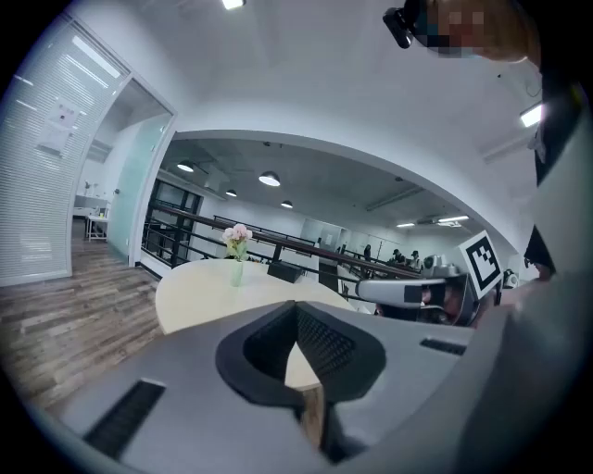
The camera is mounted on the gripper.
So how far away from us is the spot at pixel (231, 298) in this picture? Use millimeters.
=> ~513 mm
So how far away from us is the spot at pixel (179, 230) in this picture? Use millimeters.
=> ~1525 mm
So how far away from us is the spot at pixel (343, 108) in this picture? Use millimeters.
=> ~1361 mm
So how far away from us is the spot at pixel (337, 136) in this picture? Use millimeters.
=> ~1370 mm
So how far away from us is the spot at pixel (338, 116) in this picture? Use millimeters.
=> ~1368 mm
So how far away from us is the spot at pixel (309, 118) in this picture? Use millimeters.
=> ~1385 mm
